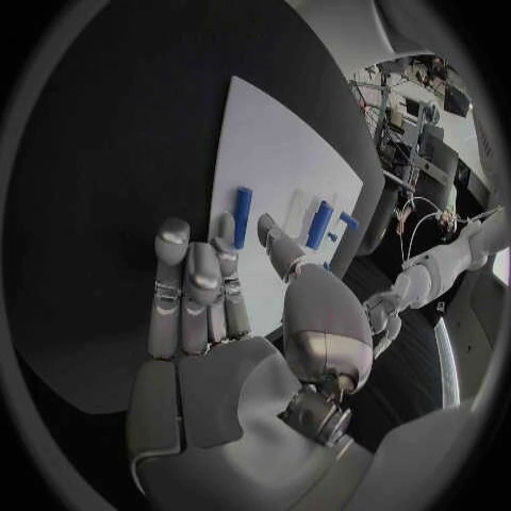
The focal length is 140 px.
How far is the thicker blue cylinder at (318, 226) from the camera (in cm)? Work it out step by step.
True size ≈ 6.0 cm
Edge pixels: (310, 248), (327, 204)
Size in the image = √((327 - 310)² + (248 - 204)²) = 47 px
Depth = focal length · true size / size in the image = 140 · 6.0 / 47 = 17.9 cm
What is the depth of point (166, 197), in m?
0.100
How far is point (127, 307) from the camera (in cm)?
11.8
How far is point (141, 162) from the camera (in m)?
0.076
